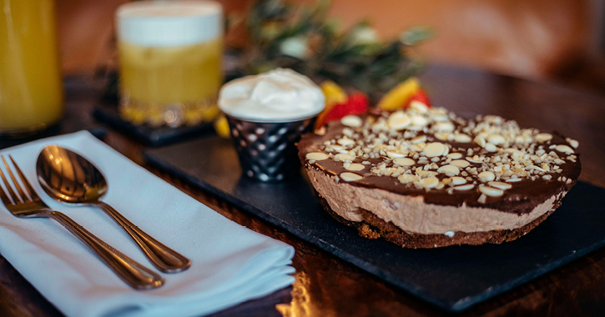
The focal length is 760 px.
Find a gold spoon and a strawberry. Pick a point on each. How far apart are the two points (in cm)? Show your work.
Gold spoon: pixel (89, 192), depth ≈ 40.7 cm
Strawberry: pixel (346, 108), depth ≈ 49.3 cm
Difference across the image ≈ 15.1 cm
Depth difference = 49.3 - 40.7 = 8.6 cm
Distance = √(difference across the image² + depth difference²) = √(15.1² + 8.6²) = 17.4 cm
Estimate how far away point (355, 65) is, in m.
0.599
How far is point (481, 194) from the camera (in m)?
0.348
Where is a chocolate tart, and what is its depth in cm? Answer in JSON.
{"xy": [438, 175], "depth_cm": 36.9}
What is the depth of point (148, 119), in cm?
53.4
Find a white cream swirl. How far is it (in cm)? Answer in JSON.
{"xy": [272, 97], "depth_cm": 42.7}
